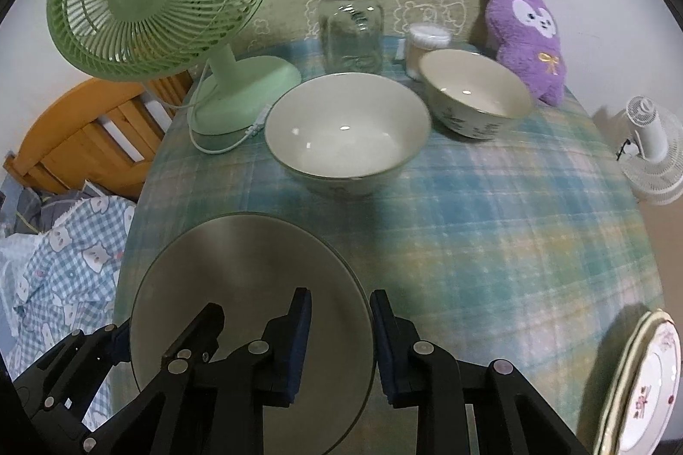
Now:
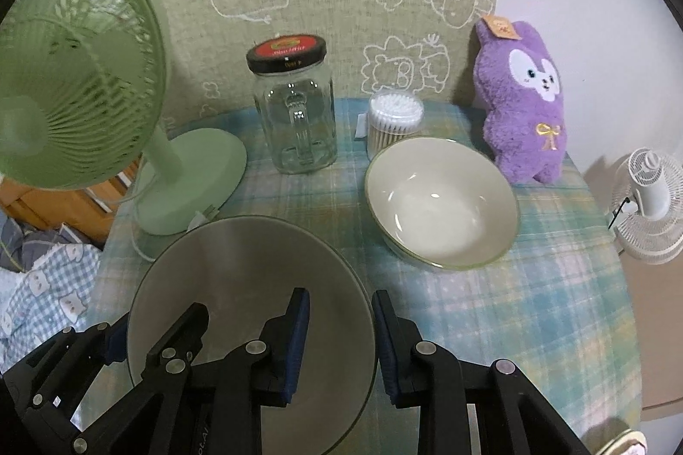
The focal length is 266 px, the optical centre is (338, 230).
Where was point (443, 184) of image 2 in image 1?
[472, 84]
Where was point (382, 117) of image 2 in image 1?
[421, 37]
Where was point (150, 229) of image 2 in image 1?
[210, 131]
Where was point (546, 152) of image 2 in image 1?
[549, 75]
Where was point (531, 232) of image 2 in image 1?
[544, 133]
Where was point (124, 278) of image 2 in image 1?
[181, 174]
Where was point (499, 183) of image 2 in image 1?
[514, 81]
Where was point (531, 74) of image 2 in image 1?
[531, 16]
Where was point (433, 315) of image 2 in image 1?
[479, 175]
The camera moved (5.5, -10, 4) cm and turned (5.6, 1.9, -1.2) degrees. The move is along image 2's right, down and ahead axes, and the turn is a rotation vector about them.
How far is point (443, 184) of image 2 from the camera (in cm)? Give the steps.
Same point in image 1: (472, 84)
Lens distortion: too large to triangulate
Depth by eye ≈ 22.8 cm
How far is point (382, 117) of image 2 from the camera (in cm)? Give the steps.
Same point in image 1: (421, 37)
Lens distortion: too large to triangulate
Depth by eye ≈ 23.8 cm
